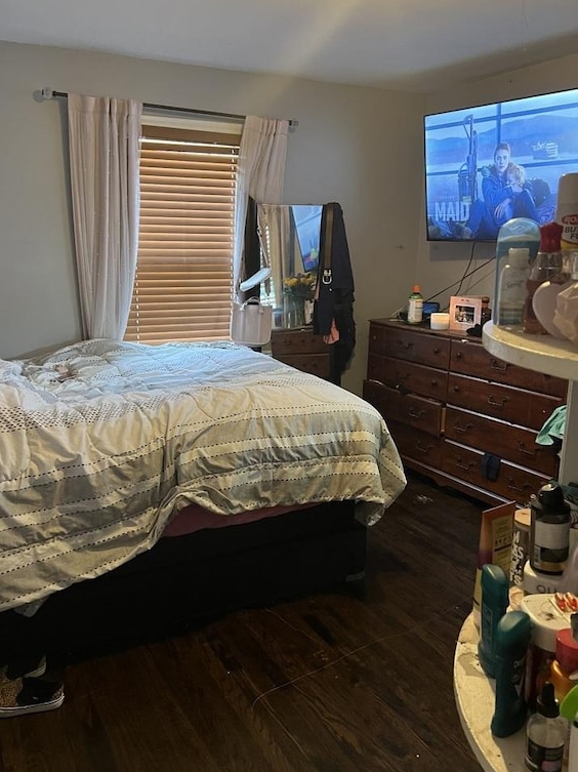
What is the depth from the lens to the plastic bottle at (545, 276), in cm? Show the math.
Opposite edges: (558, 223), (535, 334)
True size across the line of sight ~ 16.1 cm
Size in pixels = sqrt((558 - 535)**2 + (334 - 223)**2) = 113 px
Focal length ~ 660 px
Depth = focal length * true size / size in pixels = 660 * 16.1 / 113 = 94.0 cm
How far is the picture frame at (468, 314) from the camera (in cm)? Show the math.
Opposite edges: (464, 296), (464, 332)
True size across the line of sight ~ 20.6 cm
Size in pixels = 332 - 296 = 36 px
Depth = focal length * true size / size in pixels = 660 * 20.6 / 36 = 377.7 cm
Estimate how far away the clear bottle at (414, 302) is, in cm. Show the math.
Opposite edges: (416, 284), (414, 324)
True size across the line of sight ~ 24.6 cm
Size in pixels = sqrt((416 - 414)**2 + (324 - 284)**2) = 40 px
Depth = focal length * true size / size in pixels = 660 * 24.6 / 40 = 405.9 cm
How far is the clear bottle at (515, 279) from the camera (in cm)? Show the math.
Opposite edges: (522, 217), (506, 327)
True size across the line of sight ~ 17.4 cm
Size in pixels = sqrt((522 - 506)**2 + (327 - 217)**2) = 111 px
Depth = focal length * true size / size in pixels = 660 * 17.4 / 111 = 103.5 cm
